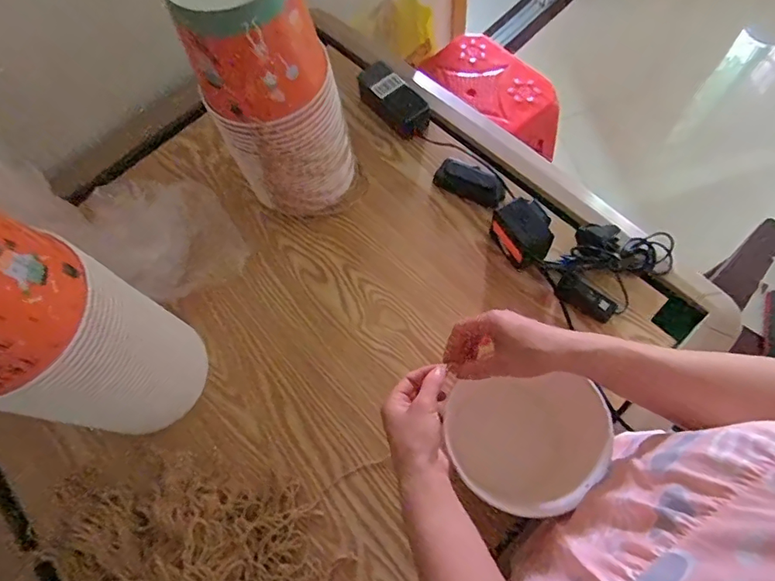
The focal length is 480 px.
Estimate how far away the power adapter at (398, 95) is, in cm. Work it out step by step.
Edge pixels: (362, 70), (425, 131)
True span ≈ 14.3 cm
Span in the image = √((425 − 362)² + (131 − 70)²) = 88 px
Depth = focal length × true span / span in the image = 480 × 14.3 / 88 = 78.0 cm
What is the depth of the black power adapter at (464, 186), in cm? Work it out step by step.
Edge pixels: (437, 169), (505, 197)
True span ≈ 11.2 cm
Span in the image = √((505 − 437)² + (197 − 169)²) = 74 px
Depth = focal length × true span / span in the image = 480 × 11.2 / 74 = 72.6 cm
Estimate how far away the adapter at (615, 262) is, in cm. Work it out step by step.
Edge pixels: (544, 266), (673, 266)
True span ≈ 17.7 cm
Span in the image = 673 − 544 = 129 px
Depth = focal length × true span / span in the image = 480 × 17.7 / 129 = 65.9 cm
